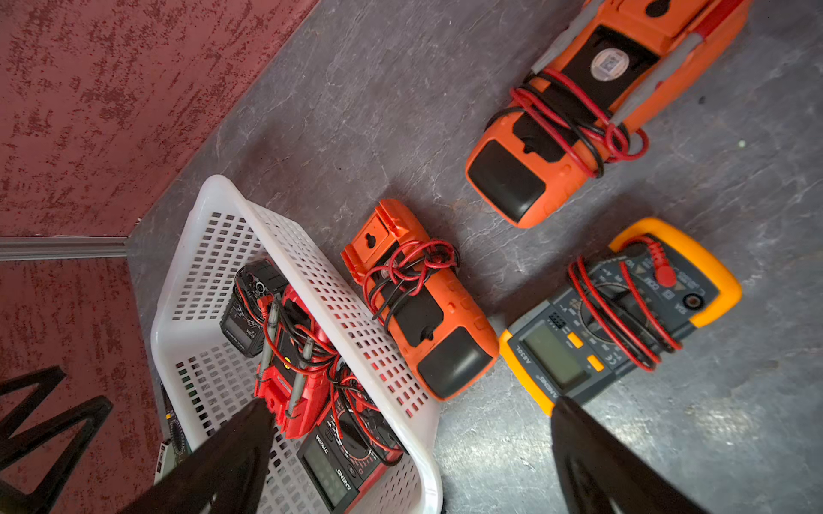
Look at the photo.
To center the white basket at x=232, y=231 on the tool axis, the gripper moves 21.0 centimetres to the left and 4.5 centimetres down.
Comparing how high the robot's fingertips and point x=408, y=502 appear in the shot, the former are higher.
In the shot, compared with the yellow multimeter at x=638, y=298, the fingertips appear lower.
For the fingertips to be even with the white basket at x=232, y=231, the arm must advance 25.3 centimetres.
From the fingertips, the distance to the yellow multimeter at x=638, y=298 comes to 16.5 centimetres.
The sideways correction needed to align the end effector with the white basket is 21.0 centimetres to the left.
